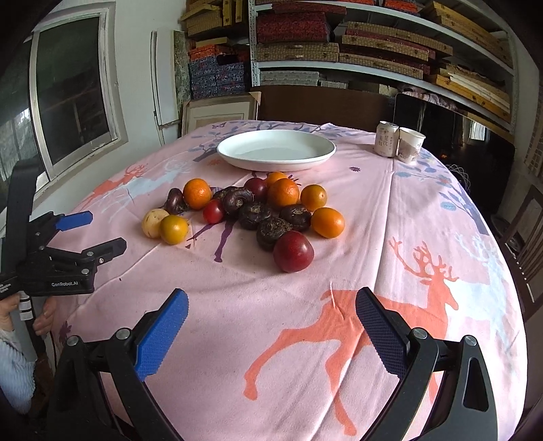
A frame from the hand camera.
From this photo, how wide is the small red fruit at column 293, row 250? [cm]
About 3.8 cm across.
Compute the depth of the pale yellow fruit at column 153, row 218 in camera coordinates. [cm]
It's about 24.1 cm away.
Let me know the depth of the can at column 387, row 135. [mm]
The can at column 387, row 135 sits about 433 mm away.
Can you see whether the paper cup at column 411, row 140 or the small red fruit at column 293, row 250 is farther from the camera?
The more distant is the paper cup.
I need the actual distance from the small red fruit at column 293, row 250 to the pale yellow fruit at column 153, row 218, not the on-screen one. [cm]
About 18.4 cm.
